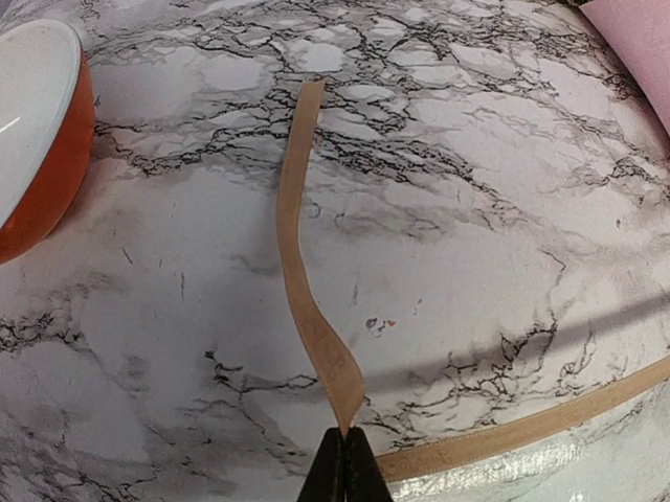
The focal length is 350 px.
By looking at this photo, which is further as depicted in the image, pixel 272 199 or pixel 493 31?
pixel 493 31

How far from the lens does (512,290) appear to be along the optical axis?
13.8 cm

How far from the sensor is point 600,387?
0.431 ft

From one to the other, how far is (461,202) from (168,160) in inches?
5.12

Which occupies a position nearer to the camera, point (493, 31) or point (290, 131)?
point (290, 131)

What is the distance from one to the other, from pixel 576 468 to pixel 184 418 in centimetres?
17.8

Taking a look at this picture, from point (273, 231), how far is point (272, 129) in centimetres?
4.7

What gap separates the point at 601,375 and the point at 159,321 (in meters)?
0.200

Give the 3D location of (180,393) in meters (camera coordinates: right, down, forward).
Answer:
(-0.063, 0.053, 0.121)

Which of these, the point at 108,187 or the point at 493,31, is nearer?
the point at 108,187

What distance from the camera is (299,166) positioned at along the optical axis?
0.470 feet

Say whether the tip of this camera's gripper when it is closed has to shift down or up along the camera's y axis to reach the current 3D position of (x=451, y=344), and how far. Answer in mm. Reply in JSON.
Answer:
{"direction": "up", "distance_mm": 19}

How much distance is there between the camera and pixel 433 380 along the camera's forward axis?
129 millimetres

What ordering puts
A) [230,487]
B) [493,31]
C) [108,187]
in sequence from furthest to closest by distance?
[493,31] → [108,187] → [230,487]

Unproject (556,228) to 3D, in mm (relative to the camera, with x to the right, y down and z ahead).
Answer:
(102, -14, 146)

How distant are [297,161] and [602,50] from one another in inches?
9.55

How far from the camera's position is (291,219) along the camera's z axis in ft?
0.454

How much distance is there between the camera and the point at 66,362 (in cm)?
11.9

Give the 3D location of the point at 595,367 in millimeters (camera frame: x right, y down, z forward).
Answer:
(121, 52, 133)

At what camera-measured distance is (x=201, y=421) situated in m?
0.120

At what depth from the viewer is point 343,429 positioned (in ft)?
0.398

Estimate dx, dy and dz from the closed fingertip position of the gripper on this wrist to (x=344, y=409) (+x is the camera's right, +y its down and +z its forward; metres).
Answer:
(0.000, 0.004, 0.031)

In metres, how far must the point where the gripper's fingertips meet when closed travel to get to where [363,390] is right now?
0.034

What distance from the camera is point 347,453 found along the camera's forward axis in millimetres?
77

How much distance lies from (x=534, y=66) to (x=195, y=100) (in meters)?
0.189

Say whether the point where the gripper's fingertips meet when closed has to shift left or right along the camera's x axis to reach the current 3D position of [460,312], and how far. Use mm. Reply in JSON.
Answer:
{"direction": "right", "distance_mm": 46}

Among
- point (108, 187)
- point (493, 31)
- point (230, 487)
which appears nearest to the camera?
point (230, 487)
